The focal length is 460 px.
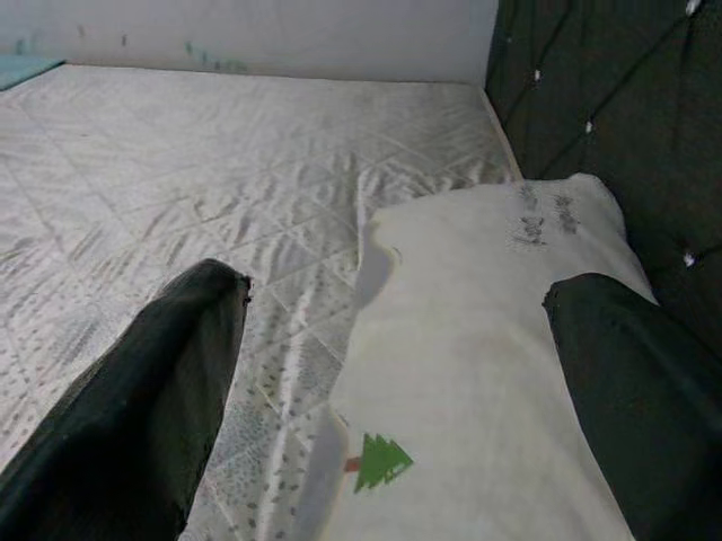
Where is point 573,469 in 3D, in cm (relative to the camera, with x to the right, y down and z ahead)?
(13.4, 12.8, 28.9)

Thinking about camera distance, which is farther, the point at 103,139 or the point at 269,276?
the point at 103,139

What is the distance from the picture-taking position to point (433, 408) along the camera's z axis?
13.29 inches

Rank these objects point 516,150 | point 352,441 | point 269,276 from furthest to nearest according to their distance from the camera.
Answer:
point 516,150 → point 269,276 → point 352,441

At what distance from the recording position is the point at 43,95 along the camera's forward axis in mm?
1167

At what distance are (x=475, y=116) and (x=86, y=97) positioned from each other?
0.974 m

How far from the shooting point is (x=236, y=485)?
1.455ft

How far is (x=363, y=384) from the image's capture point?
38.9cm

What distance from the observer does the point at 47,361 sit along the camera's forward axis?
1.785 ft

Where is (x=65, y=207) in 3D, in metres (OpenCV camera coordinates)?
(-0.507, -0.101, 0.786)

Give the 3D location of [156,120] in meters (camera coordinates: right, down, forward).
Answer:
(-0.476, -0.341, 1.064)

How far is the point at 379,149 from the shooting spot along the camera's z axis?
97.5 cm

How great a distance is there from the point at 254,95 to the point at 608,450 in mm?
1251

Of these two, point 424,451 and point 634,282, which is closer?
point 424,451

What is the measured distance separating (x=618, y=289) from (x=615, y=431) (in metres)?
0.026

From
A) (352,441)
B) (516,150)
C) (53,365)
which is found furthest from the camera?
(516,150)

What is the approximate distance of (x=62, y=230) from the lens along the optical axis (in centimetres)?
73.9

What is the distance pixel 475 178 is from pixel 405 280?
0.503 m

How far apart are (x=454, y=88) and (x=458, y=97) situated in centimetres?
6.2

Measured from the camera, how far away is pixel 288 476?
45.4 centimetres

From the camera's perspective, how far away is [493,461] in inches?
11.76

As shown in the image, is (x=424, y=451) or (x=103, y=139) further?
(x=103, y=139)

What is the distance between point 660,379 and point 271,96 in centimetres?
124.1
